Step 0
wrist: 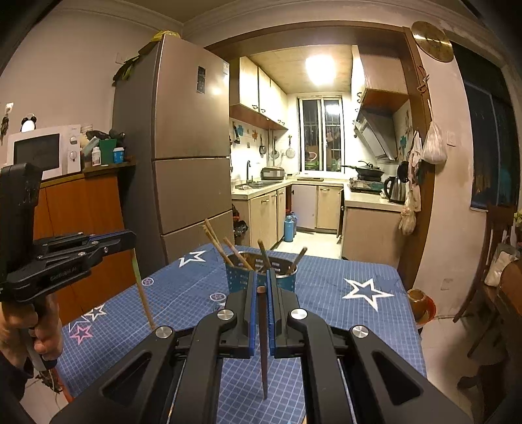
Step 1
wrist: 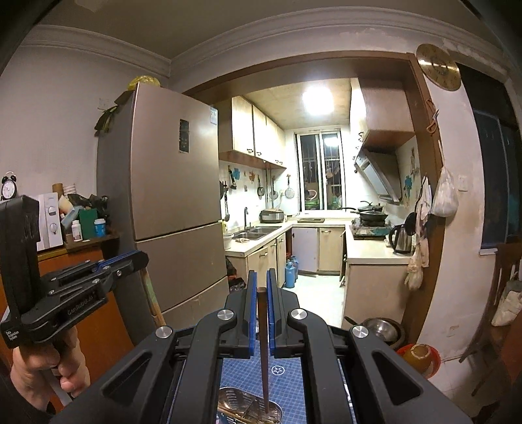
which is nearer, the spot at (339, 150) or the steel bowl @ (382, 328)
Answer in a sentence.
Checking the spot at (339, 150) against the steel bowl @ (382, 328), the one with less depth is the steel bowl @ (382, 328).
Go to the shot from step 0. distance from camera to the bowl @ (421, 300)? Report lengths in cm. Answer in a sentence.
Looking through the camera, the bowl @ (421, 300) is about 84.8 cm away.
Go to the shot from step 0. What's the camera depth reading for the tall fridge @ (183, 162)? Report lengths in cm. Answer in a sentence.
The tall fridge @ (183, 162) appears at a camera distance of 90.5 cm.
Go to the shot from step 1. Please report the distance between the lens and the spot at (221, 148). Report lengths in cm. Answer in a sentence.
From where the picture was taken, the spot at (221, 148) is about 175.9 cm away.
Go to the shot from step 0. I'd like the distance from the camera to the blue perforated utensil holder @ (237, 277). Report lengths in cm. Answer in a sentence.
From the look of it, the blue perforated utensil holder @ (237, 277) is 38.0 cm from the camera.
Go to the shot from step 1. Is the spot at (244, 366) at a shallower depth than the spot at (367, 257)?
yes
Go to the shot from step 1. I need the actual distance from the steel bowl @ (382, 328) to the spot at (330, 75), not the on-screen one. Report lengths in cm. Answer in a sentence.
The segment joining the steel bowl @ (382, 328) and the spot at (330, 75) has a length of 182.8 cm.
